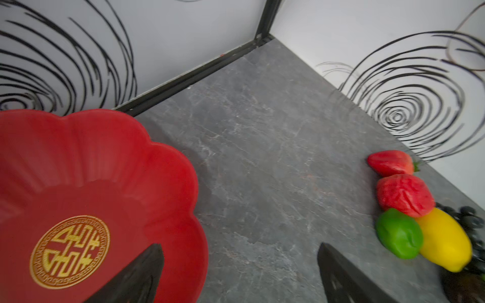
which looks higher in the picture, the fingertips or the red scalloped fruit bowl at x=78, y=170 the red scalloped fruit bowl at x=78, y=170
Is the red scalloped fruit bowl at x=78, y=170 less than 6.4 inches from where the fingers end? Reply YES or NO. NO
